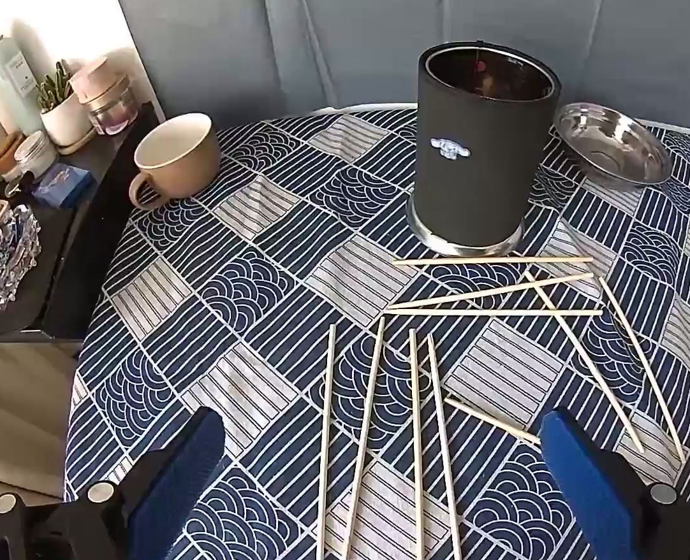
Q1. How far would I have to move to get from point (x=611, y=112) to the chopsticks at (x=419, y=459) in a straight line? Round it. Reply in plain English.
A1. Around 0.50 m.

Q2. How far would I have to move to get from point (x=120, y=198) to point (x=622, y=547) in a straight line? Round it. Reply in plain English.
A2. Around 0.51 m.

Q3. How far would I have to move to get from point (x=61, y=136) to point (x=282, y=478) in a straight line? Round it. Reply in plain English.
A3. Around 0.51 m.

